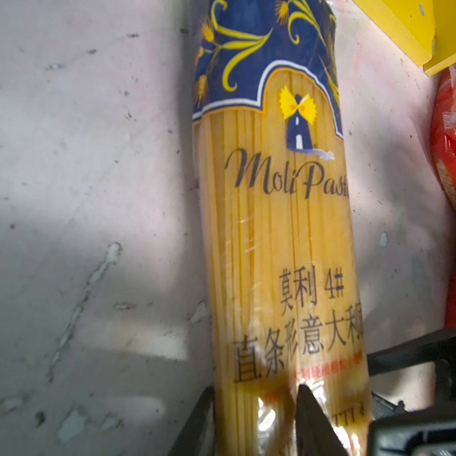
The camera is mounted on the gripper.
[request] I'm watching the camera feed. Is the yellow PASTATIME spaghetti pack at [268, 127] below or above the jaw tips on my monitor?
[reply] above
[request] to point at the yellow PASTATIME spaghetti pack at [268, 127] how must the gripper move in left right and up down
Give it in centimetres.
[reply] 0.6 cm to the right / 8.3 cm up
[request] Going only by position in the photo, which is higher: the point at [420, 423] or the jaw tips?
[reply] the jaw tips
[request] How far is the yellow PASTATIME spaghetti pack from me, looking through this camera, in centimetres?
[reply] 8.9 cm
